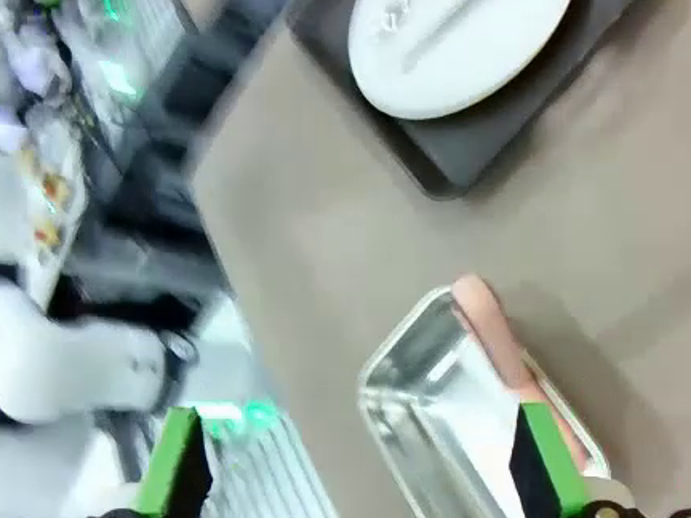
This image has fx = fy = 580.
Query: Estimate how far from the lens the spot at (573, 231) is. (Unit: inches) Tell me briefly.
Result: Roughly 15.4 inches.
Query: How far is the spot at (250, 405) from where the picture was taken (inches)? Tell me briefly.
Result: Roughly 32.4 inches.
Query: Which sits further from the lens, the spot at (242, 66) or the spot at (191, 458)? Answer in a sentence.
Result: I think the spot at (242, 66).
Query: How far do you reckon the spot at (467, 338) is from the spot at (229, 39) (inches)? Tell me briefly.
Result: Estimated: 55.0 inches.
Query: Could you check which is nearer to the camera, the spot at (229, 39) or the spot at (421, 37)? Answer in a sentence.
Result: The spot at (421, 37) is nearer.
Query: Estimate the distance from the camera to the spot at (467, 338). (Unit: inches) Tell me briefly.
Result: Estimated at 16.9 inches.
